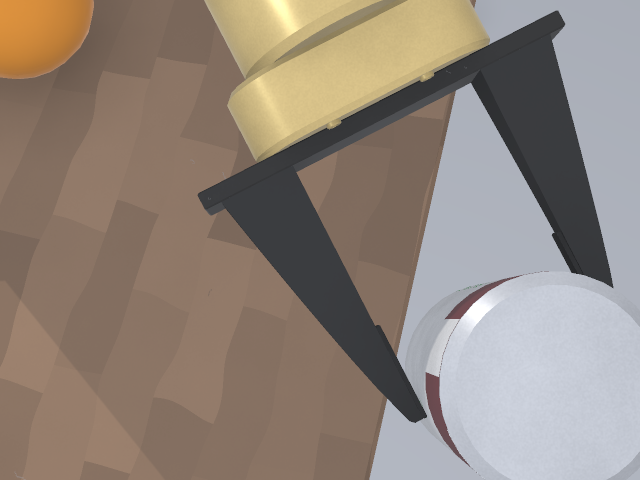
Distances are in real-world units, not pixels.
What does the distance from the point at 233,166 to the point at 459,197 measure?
2.780 feet

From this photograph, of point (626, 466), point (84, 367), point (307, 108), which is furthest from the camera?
point (84, 367)

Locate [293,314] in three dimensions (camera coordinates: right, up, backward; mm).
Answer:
(-11, -32, -508)

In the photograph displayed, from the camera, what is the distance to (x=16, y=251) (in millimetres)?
516

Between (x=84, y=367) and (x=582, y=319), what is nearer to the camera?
(x=582, y=319)

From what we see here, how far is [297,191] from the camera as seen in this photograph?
0.39 metres

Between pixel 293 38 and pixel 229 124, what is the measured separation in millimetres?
173

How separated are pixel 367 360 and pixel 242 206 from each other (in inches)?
2.56

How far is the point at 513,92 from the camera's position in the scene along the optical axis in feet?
1.29

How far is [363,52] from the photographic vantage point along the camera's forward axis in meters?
0.38

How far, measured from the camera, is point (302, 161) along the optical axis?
39.2 centimetres

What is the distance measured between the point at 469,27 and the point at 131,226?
0.20 meters

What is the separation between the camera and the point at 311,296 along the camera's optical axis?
391 millimetres

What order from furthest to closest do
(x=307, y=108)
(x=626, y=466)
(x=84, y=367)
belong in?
1. (x=84, y=367)
2. (x=307, y=108)
3. (x=626, y=466)

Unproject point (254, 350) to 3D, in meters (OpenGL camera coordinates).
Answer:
(-0.027, -0.046, -0.501)

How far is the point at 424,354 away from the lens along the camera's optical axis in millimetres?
389

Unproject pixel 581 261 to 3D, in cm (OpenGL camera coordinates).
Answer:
(8.7, -0.7, -39.5)

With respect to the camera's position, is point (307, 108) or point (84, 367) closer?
point (307, 108)

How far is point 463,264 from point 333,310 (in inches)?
37.30

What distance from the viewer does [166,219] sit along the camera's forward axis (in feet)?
1.72

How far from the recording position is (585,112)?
1.41m

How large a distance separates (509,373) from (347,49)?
0.12 meters
